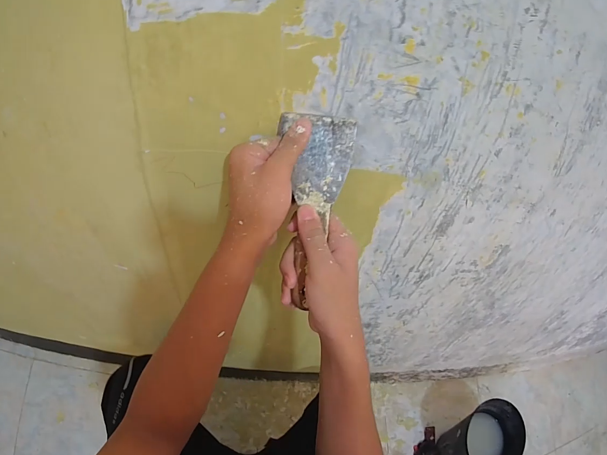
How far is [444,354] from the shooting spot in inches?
31.85

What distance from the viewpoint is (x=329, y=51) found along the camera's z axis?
0.275 meters

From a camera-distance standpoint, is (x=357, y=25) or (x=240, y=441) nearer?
(x=357, y=25)

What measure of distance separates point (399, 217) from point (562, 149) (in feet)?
0.858

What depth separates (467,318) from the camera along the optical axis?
25.73 inches

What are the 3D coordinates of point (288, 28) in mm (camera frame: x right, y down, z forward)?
(-8, -177, 256)

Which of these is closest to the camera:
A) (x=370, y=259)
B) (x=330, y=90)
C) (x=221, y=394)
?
(x=330, y=90)

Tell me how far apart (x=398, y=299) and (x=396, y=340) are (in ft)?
0.627

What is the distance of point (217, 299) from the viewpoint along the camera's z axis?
0.302 metres

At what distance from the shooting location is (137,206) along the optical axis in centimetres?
39.9

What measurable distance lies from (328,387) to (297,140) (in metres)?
0.267

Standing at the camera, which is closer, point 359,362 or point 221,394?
point 359,362

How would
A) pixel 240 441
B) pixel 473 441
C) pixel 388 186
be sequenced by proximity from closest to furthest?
pixel 388 186, pixel 473 441, pixel 240 441

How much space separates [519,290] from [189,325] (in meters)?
0.644

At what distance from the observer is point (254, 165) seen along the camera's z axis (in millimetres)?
303

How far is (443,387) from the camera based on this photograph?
969 millimetres

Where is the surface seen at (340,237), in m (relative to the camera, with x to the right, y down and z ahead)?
(0.036, 0.010, 0.327)

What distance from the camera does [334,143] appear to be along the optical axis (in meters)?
0.328

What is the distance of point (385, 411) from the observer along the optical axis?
89.7 cm

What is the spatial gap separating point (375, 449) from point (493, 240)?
1.169 feet

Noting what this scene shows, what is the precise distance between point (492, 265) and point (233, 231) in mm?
461

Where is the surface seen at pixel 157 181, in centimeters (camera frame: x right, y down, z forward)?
(-17.5, -5.9, 37.2)

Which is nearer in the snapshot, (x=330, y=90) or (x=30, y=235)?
(x=330, y=90)
